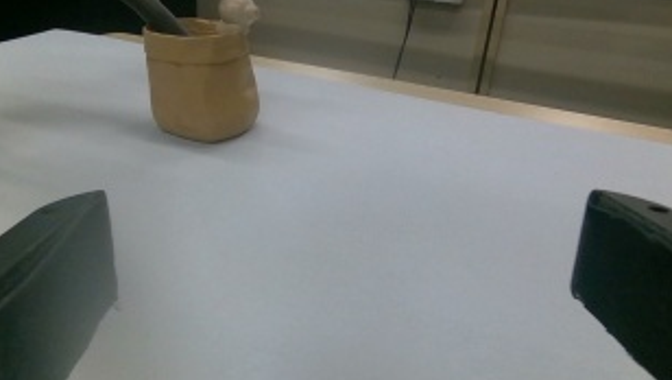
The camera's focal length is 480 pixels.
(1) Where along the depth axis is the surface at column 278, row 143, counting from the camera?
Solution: Looks like 35.5 cm.
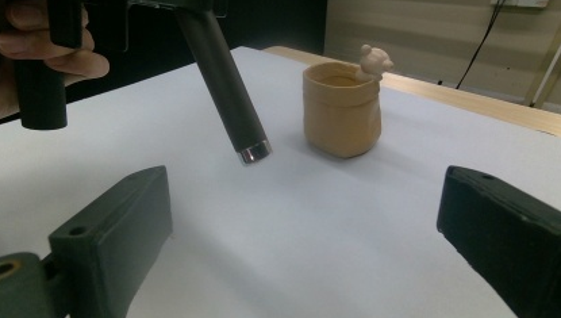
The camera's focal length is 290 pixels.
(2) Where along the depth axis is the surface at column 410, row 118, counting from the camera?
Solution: Looks like 36.3 cm.
